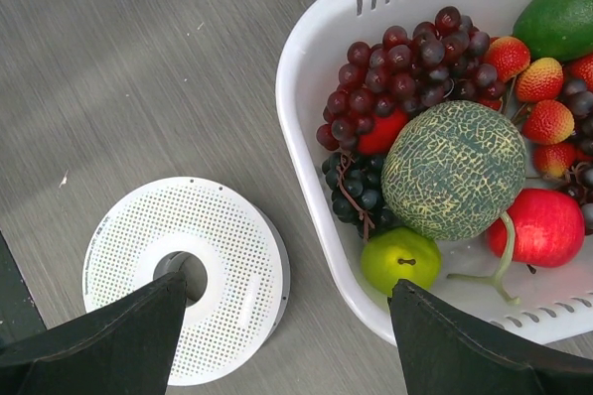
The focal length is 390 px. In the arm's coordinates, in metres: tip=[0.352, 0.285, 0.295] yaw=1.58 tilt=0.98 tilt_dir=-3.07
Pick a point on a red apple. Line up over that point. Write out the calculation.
Red apple: at (535, 226)
Spot straight below the gripper: (313, 280)
Offset right in the picture ≈ 0.192 m
Offset up in the picture ≈ 0.048 m
Picture right, in the arm's axes = (cos(yaw), sin(yaw)) = (cos(1.58), sin(1.58)) = (-0.009, 1.000)
Picture up, in the arm's axes = (-sin(yaw), cos(yaw)) = (-1.000, -0.009)
Move = offset right × picture right + offset up × picture up = 0.192 × (-0.009, 1.000) + 0.048 × (-1.000, -0.009) = (-0.050, 0.192) m
New position = tip + move = (0.352, 0.285) + (-0.050, 0.192) = (0.302, 0.477) m
Length of the move = √((-0.050)² + 0.192²) = 0.198 m
Lined up before the move (within 0.02 m)? 0.198 ≥ 0.02, so no
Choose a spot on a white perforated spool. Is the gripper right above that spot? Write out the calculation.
White perforated spool: at (123, 248)
Spot straight below the gripper: (313, 280)
Offset right in the picture ≈ -0.183 m
Offset up in the picture ≈ 0.029 m
Picture right, in the arm's axes = (cos(yaw), sin(yaw)) = (cos(1.58), sin(1.58)) = (-0.009, 1.000)
Picture up, in the arm's axes = (-sin(yaw), cos(yaw)) = (-1.000, -0.009)
Move = offset right × picture right + offset up × picture up = -0.183 × (-0.009, 1.000) + 0.029 × (-1.000, -0.009) = (-0.027, -0.183) m
New position = tip + move = (0.352, 0.285) + (-0.027, -0.183) = (0.325, 0.102) m
Length of the move = √((-0.027)² + (-0.183)²) = 0.185 m
Lined up (within 0.02 m)? 0.185 ≥ 0.02, so no
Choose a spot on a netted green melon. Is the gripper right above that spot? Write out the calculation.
Netted green melon: at (454, 169)
Spot straight below the gripper: (313, 280)
Offset right in the picture ≈ 0.111 m
Offset up in the picture ≈ 0.086 m
Picture right, in the arm's axes = (cos(yaw), sin(yaw)) = (cos(1.58), sin(1.58)) = (-0.009, 1.000)
Picture up, in the arm's axes = (-sin(yaw), cos(yaw)) = (-1.000, -0.009)
Move = offset right × picture right + offset up × picture up = 0.111 × (-0.009, 1.000) + 0.086 × (-1.000, -0.009) = (-0.087, 0.110) m
New position = tip + move = (0.352, 0.285) + (-0.087, 0.110) = (0.265, 0.395) m
Length of the move = √((-0.087)² + 0.110²) = 0.140 m
Lined up (within 0.02 m)? 0.140 ≥ 0.02, so no
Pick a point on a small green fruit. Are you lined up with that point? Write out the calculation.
Small green fruit: at (399, 260)
Spot straight below the gripper: (313, 280)
Offset right in the picture ≈ 0.074 m
Offset up in the picture ≈ 0.017 m
Picture right, in the arm's axes = (cos(yaw), sin(yaw)) = (cos(1.58), sin(1.58)) = (-0.009, 1.000)
Picture up, in the arm's axes = (-sin(yaw), cos(yaw)) = (-1.000, -0.009)
Move = offset right × picture right + offset up × picture up = 0.074 × (-0.009, 1.000) + 0.017 × (-1.000, -0.009) = (-0.018, 0.074) m
New position = tip + move = (0.352, 0.285) + (-0.018, 0.074) = (0.334, 0.359) m
Length of the move = √((-0.018)² + 0.074²) = 0.076 m
Lined up (within 0.02 m)? 0.076 ≥ 0.02, so no
